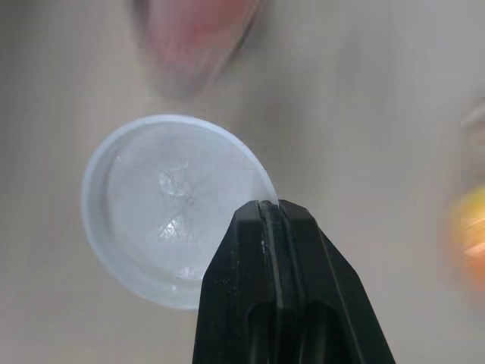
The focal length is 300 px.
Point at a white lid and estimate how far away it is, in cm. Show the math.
Location: (167, 181)
Opposite edges: (111, 274), (223, 129)
Size in pixels = √((223 − 111)² + (274 − 129)²) = 183 px
Physical size ≈ 6.8 cm
Distance = focal length × physical size / size in pixels = 300 × 6.8 / 183 = 11.1 cm
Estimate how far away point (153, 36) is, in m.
0.190
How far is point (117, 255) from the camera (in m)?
0.112
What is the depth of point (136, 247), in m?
0.115
